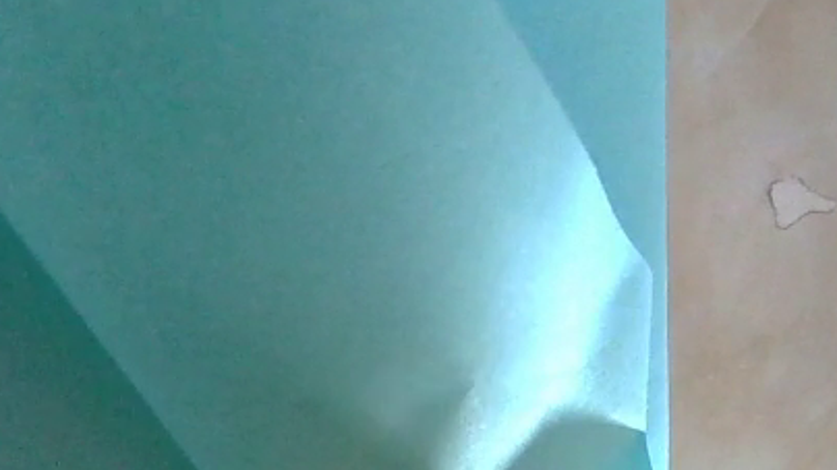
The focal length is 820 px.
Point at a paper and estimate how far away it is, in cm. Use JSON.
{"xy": [201, 36], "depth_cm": 5.9}
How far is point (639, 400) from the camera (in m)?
0.102
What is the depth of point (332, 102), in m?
0.067
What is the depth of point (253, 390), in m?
0.070
